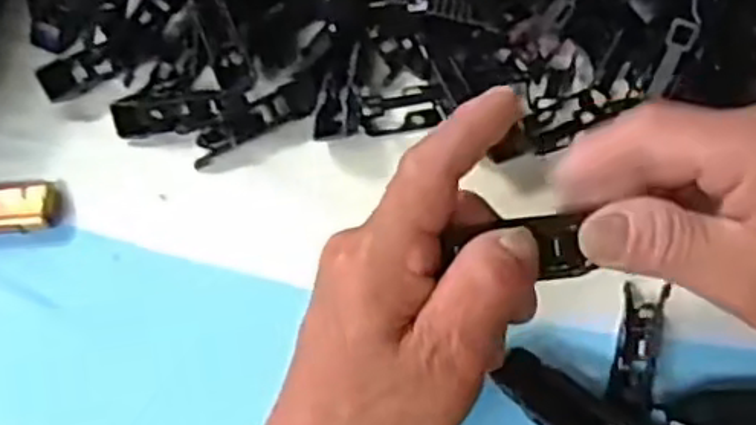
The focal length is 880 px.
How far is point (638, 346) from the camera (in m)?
0.368
